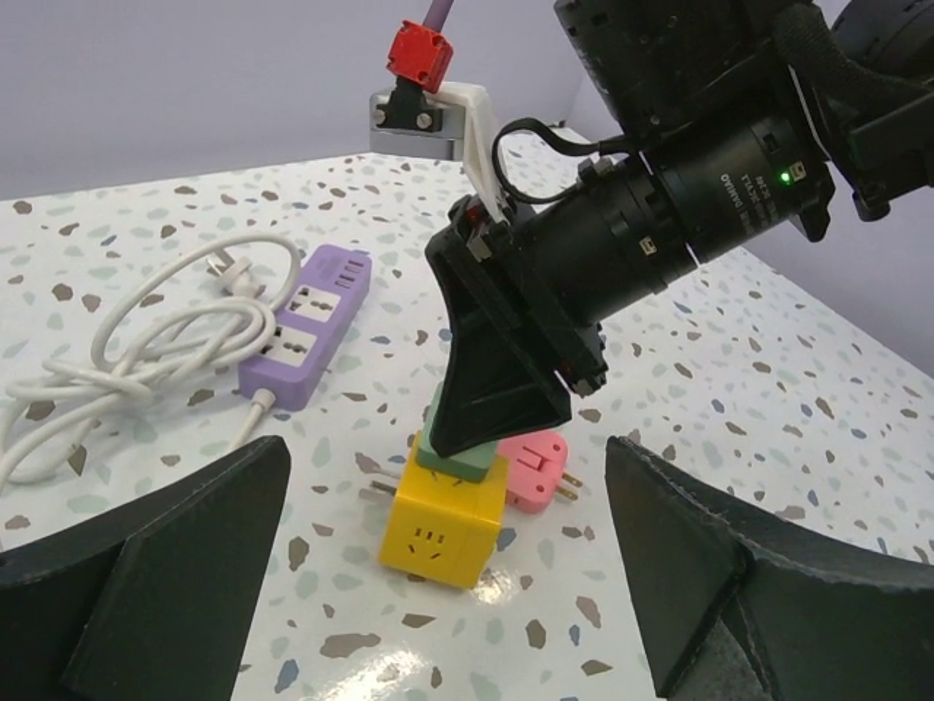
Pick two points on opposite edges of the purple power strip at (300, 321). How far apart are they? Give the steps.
True span: about 5.0 cm
Edges: (279, 310), (339, 343)
Span in pixels = sqrt((339 - 279)^2 + (343 - 310)^2) = 68 px
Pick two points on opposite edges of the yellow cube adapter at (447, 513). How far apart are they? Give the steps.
True span: about 5.7 cm
Edges: (394, 498), (500, 528)
Span in pixels = sqrt((500 - 394)^2 + (528 - 498)^2) = 110 px
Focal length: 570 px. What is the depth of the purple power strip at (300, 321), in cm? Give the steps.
Distance = focal length * true span / span in pixels = 570 * 5.0 / 68 = 41.9 cm
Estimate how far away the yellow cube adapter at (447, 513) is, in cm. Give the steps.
Distance = focal length * true span / span in pixels = 570 * 5.7 / 110 = 29.5 cm
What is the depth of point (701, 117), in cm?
20.6
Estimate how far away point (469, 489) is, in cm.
30.9
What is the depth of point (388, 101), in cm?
21.8
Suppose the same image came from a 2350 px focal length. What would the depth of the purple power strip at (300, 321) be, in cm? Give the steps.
Distance = focal length * true span / span in pixels = 2350 * 5.0 / 68 = 172.8 cm
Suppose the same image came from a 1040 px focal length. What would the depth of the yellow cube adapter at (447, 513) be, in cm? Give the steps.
Distance = focal length * true span / span in pixels = 1040 * 5.7 / 110 = 53.9 cm
